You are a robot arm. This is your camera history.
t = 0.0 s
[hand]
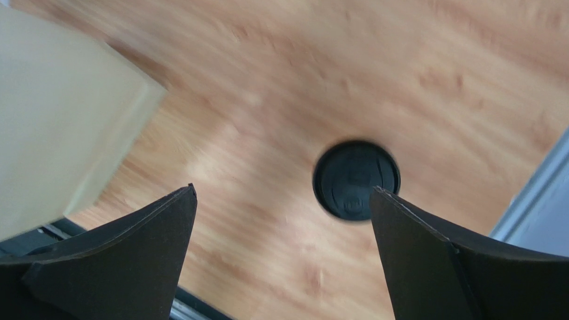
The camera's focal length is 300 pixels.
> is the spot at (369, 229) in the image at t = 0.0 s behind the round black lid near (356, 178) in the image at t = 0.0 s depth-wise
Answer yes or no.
Yes.
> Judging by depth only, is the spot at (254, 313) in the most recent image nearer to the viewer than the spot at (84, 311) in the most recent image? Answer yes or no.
No.
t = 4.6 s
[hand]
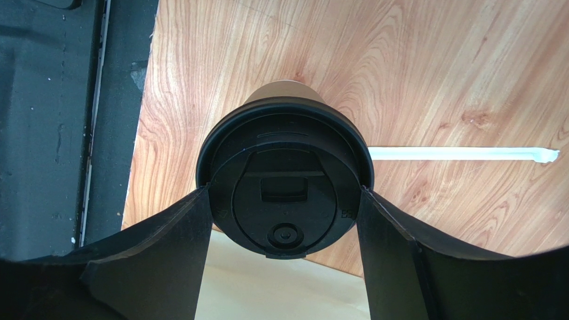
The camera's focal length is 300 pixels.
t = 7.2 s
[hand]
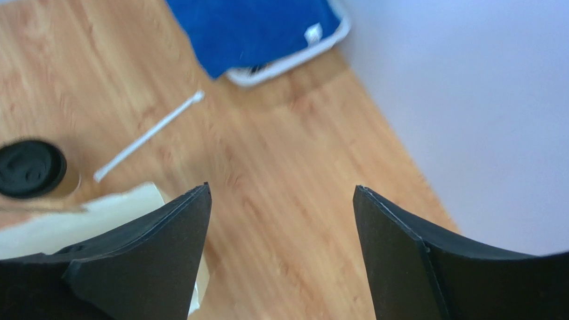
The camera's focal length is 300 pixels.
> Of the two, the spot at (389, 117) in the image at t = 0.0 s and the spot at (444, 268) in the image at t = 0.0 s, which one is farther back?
The spot at (389, 117) in the image at t = 0.0 s.
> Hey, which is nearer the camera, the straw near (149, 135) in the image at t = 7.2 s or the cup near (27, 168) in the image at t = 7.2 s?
The cup.
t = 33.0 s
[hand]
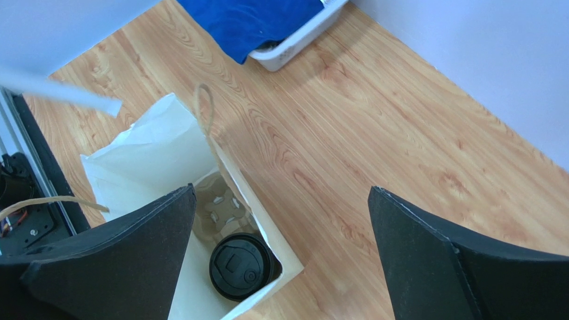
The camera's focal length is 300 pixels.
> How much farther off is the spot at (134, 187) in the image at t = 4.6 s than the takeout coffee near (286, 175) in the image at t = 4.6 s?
5.4 inches.
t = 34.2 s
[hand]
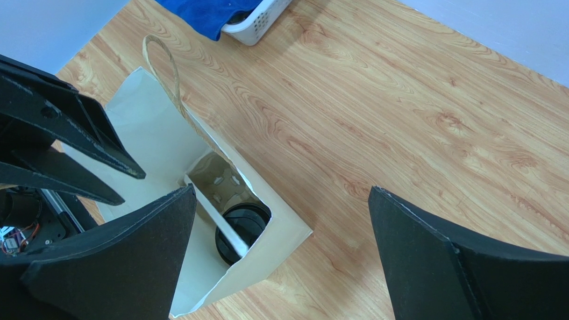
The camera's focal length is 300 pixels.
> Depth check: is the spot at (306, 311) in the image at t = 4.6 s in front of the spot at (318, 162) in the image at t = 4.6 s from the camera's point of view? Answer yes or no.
No.
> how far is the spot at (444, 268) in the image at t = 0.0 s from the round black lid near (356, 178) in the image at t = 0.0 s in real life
8.7 inches.
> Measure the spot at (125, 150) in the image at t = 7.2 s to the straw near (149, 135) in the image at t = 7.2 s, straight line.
1.9 inches.
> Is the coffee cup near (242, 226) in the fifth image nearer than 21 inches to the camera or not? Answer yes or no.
Yes.
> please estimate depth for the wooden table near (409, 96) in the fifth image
20.5 inches.
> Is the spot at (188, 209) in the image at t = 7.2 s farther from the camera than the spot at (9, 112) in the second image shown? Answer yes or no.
No.
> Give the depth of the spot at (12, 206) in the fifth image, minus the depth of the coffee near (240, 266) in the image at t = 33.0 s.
5.5 inches.
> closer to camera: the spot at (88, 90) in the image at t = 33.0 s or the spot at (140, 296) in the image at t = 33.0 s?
The spot at (140, 296) in the image at t = 33.0 s.
